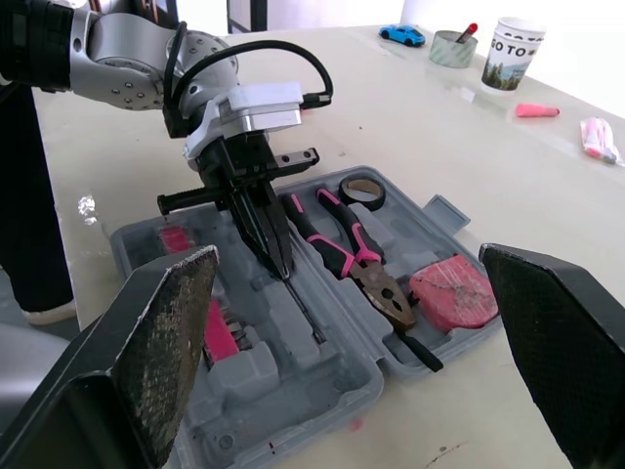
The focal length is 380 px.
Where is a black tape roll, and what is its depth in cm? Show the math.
Location: (365, 185)
Edge pixels: (339, 186), (385, 197)
Size in pixels = sqrt((385 - 339)^2 + (197 - 186)^2) = 47 px
Physical size: about 4.5 cm
Distance from the camera = focal length * physical size / size in pixels = 380 * 4.5 / 47 = 36.4 cm
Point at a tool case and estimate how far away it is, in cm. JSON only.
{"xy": [289, 390], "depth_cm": 22.6}
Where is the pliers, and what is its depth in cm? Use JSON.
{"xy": [363, 268], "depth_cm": 29.4}
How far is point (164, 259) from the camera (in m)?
0.081
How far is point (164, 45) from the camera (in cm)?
28.0
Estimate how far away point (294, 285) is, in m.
0.274
